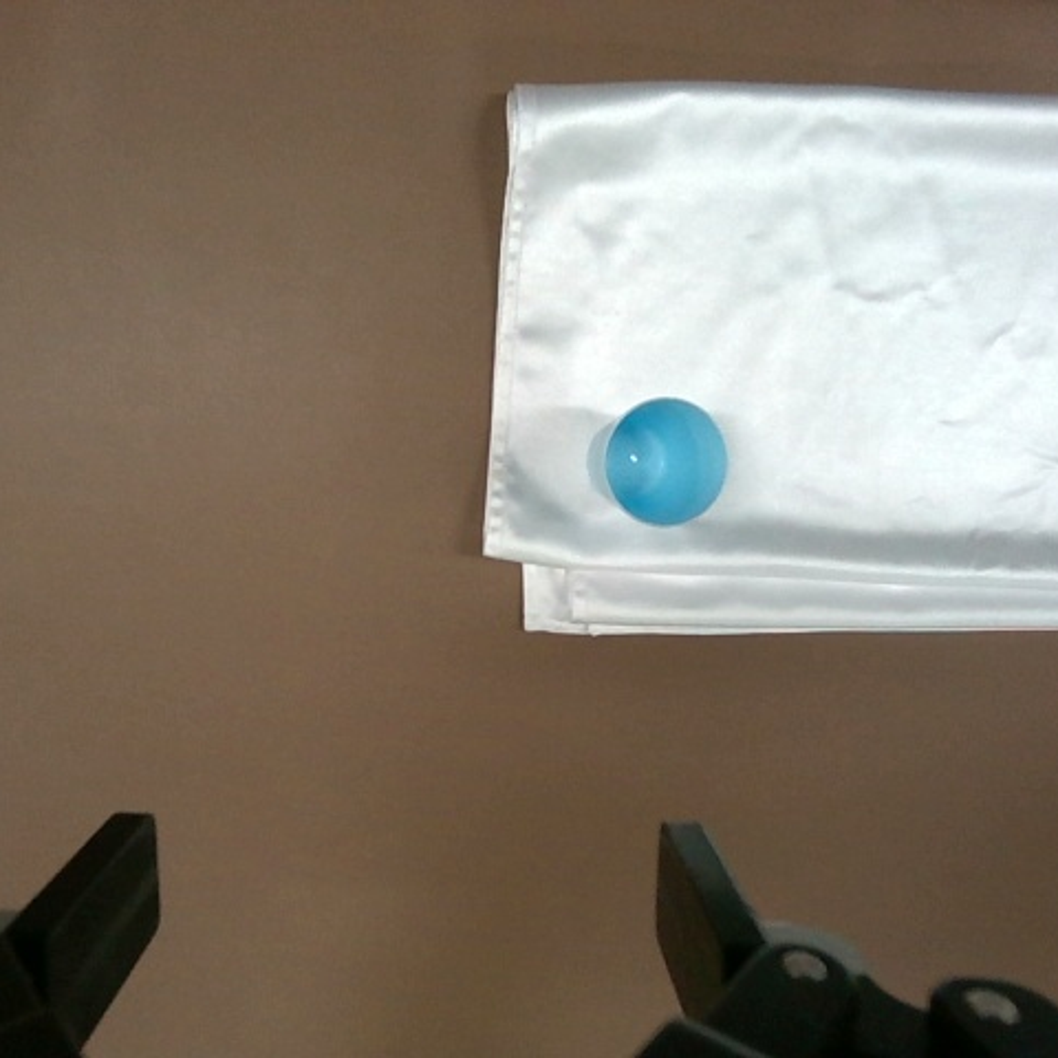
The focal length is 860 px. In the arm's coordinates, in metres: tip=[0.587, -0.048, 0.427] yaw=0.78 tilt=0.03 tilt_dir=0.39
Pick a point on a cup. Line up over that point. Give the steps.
Cup: at (662, 461)
Where the gripper would land: (432, 568)
Gap right in the picture ≈ 0.140 m
Gap up in the picture ≈ 0.071 m
Picture right, in the arm's axes = (cos(yaw), sin(yaw)) = (cos(0.78), sin(0.78)) = (0.711, 0.703)
Picture up, in the arm's axes = (-sin(yaw), cos(yaw)) = (-0.703, 0.711)
Move = gap right · picture right + gap up · picture up = 0.140 · (0.711, 0.703) + 0.071 · (-0.703, 0.711) = (0.050, 0.149) m
New position = tip + move = (0.587, -0.048) + (0.050, 0.149) = (0.637, 0.101) m
Distance to move = √(0.050² + 0.149²) = 0.157 m
Lined up to begin with (within 0.02 m)? 0.157 ≥ 0.02, so no
